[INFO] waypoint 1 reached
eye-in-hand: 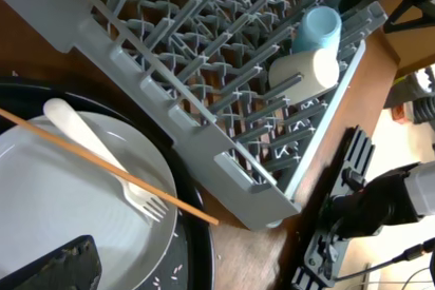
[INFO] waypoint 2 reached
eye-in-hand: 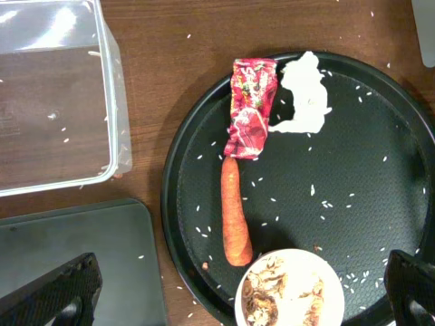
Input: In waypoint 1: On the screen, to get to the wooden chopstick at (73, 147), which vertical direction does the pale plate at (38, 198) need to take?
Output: up
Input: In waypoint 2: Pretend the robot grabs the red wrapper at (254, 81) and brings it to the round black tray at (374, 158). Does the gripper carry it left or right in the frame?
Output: right
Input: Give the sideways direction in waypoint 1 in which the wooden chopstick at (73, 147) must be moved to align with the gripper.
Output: right
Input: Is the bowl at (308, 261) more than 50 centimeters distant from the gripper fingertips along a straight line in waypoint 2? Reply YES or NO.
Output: NO
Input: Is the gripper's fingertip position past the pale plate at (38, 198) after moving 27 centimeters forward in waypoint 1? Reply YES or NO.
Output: YES
